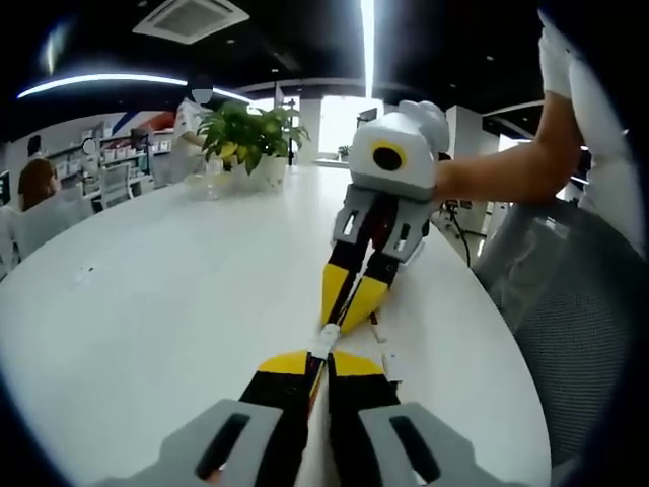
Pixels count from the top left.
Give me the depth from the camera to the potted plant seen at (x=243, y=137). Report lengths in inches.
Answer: around 21.5 in
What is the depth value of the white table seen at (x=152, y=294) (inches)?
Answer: around 7.3 in
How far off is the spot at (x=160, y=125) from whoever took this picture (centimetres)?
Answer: around 356.6 cm
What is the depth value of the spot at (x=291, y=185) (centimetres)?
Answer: around 81.4 cm
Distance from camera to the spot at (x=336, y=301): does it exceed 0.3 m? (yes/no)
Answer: no
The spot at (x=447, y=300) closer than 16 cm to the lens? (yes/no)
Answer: no
